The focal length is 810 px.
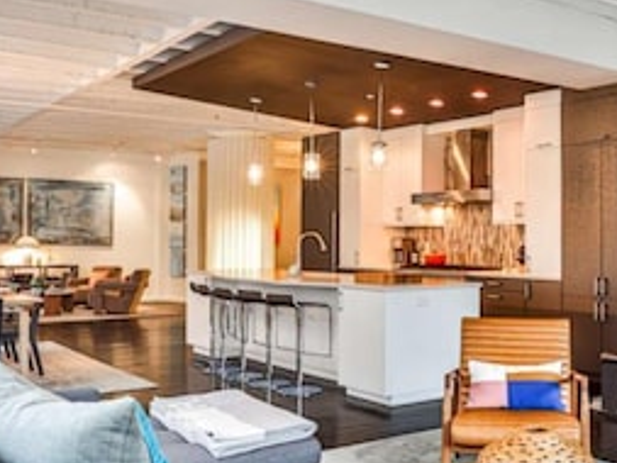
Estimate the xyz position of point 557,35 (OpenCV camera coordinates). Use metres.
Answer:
(1.85, -1.46, 5.89)

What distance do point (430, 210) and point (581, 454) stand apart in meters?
7.01

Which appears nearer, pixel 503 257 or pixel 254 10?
pixel 254 10

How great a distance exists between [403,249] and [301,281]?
2.96 metres

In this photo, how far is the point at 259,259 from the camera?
11.8 meters

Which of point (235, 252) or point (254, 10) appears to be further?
point (235, 252)

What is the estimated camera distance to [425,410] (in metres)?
6.09

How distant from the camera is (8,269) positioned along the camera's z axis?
585 inches

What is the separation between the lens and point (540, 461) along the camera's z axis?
2673 mm

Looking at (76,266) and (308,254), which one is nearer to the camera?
(308,254)

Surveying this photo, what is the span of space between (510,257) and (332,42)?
4.05 m

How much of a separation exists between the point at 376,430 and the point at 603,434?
5.06ft

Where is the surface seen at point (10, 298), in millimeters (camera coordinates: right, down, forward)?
(-2987, 705, 8980)

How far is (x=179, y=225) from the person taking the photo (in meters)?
16.2

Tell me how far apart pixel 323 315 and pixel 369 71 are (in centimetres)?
220

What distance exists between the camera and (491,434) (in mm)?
3907

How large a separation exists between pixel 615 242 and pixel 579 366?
120 cm

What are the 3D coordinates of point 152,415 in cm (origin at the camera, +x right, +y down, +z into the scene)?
(-68, 83, 380)

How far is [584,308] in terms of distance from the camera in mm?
6950

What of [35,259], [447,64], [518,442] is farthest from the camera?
[35,259]

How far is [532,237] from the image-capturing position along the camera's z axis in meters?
7.58

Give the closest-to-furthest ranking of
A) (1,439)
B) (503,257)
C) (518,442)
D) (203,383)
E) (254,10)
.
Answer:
(1,439), (518,442), (254,10), (203,383), (503,257)

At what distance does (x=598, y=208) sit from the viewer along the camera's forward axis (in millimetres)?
6816
